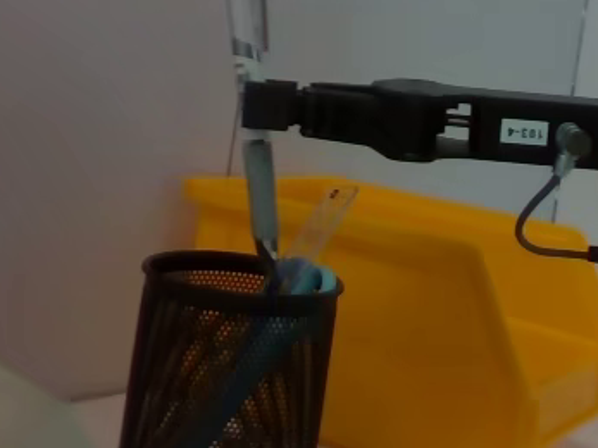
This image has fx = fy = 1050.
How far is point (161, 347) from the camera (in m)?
0.40
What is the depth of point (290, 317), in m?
0.40
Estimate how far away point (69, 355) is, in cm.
55.4
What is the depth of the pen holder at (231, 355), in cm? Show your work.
True size: about 7.7 cm
Edges: (130, 375), (323, 401)
Size in pixels = sqrt((323 - 130)^2 + (401 - 375)^2) = 195 px
Depth = focal length * true size / size in pixels = 1050 * 7.7 / 195 = 41.5 cm
